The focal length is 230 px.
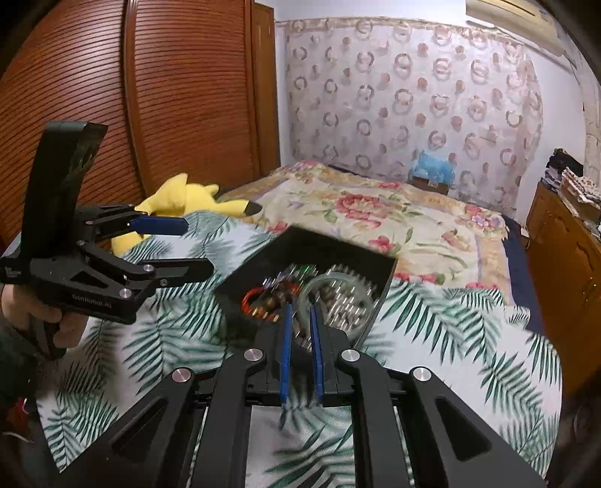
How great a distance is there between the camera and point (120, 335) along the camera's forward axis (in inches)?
8.17

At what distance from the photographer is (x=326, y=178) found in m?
1.302

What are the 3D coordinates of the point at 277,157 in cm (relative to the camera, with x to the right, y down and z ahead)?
(-23.1, -99.7, 224.7)

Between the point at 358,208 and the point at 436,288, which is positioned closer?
the point at 436,288

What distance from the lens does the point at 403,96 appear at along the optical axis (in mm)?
1396

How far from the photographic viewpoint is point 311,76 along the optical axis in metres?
1.654

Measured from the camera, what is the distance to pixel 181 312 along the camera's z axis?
9.46 inches

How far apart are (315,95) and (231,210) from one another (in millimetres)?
1684

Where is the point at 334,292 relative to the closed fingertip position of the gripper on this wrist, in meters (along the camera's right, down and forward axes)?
(0.033, 0.002, 0.097)

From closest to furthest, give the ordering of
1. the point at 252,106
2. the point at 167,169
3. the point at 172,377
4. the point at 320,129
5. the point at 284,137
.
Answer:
the point at 172,377 → the point at 167,169 → the point at 252,106 → the point at 320,129 → the point at 284,137

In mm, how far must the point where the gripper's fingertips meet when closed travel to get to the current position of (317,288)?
99

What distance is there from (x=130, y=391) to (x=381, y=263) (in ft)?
0.961

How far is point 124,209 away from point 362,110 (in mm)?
2002

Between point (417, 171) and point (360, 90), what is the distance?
0.830 m

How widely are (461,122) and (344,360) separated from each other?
201.4cm

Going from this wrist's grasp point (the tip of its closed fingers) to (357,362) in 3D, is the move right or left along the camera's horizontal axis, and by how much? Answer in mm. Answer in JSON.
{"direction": "right", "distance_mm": 20}

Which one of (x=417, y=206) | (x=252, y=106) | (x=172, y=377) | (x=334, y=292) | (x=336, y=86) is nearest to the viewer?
(x=172, y=377)

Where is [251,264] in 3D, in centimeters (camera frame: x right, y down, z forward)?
(-4.7, 1.1, 22.7)

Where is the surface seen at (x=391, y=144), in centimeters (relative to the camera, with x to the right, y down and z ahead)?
(77.8, -91.7, 168.9)

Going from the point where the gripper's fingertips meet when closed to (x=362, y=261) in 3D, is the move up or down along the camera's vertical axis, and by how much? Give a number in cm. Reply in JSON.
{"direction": "up", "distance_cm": 2.9}

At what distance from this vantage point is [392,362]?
184 mm

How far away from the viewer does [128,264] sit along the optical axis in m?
0.114

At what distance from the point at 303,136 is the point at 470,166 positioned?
156.7 centimetres

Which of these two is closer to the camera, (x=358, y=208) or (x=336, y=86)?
(x=358, y=208)

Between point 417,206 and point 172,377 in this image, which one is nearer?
point 172,377

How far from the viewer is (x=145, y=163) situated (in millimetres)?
742

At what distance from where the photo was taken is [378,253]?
0.221 m
